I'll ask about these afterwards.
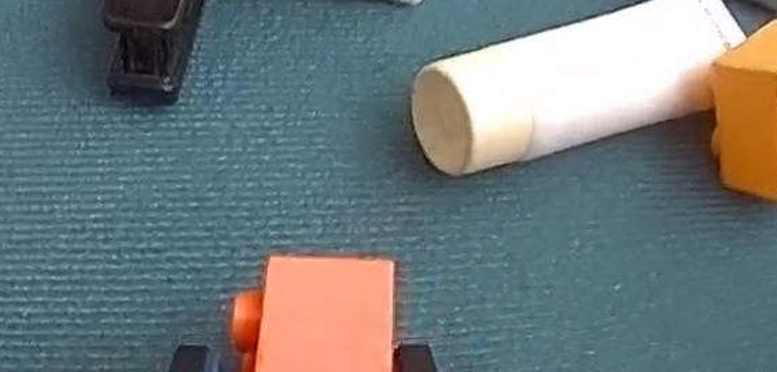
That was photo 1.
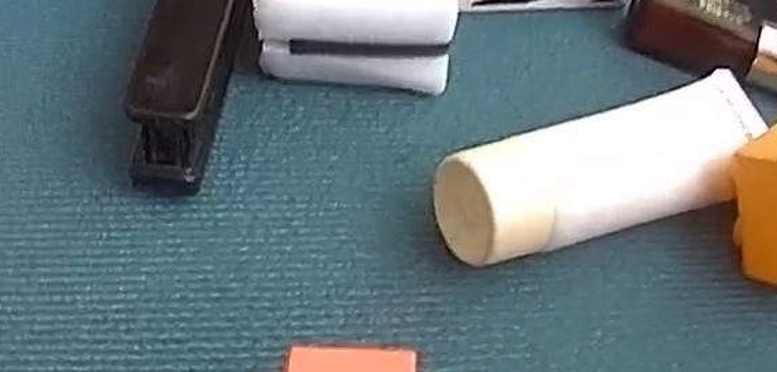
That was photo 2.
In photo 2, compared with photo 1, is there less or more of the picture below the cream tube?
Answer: Less.
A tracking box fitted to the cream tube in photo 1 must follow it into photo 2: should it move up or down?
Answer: Down.
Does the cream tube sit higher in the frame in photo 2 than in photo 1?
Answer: No.
